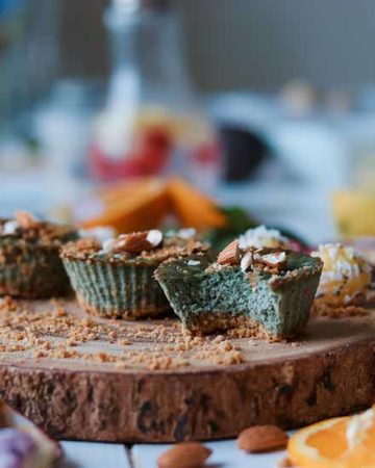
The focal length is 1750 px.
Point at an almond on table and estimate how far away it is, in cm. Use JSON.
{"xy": [261, 439], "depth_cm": 67.9}
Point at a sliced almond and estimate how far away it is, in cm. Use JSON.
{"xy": [134, 241], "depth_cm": 76.4}
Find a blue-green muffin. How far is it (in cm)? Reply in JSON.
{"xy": [243, 291], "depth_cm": 71.6}
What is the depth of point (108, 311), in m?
0.76
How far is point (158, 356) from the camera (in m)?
0.70
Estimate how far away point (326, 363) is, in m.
0.70
